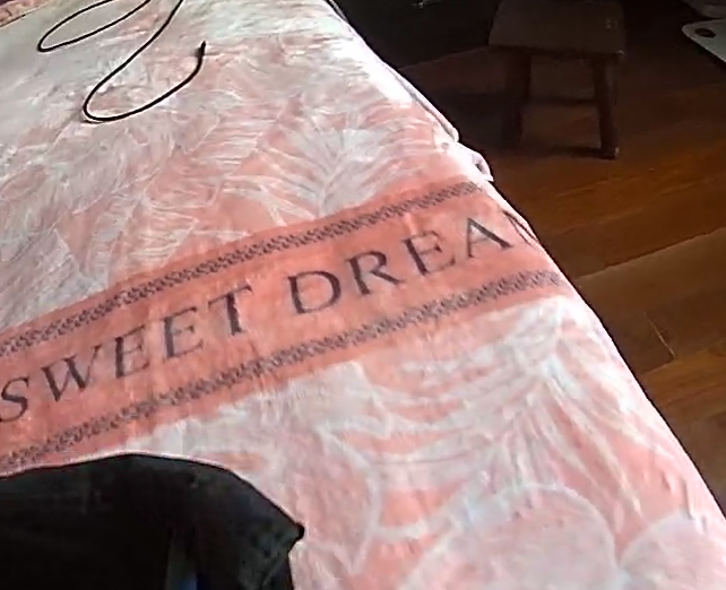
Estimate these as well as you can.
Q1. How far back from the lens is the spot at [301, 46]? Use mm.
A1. 790

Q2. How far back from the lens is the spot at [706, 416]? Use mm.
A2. 878

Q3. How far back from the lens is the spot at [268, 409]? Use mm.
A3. 411

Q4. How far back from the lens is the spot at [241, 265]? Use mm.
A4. 509

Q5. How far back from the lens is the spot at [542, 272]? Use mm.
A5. 475

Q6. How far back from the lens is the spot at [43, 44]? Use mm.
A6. 1002

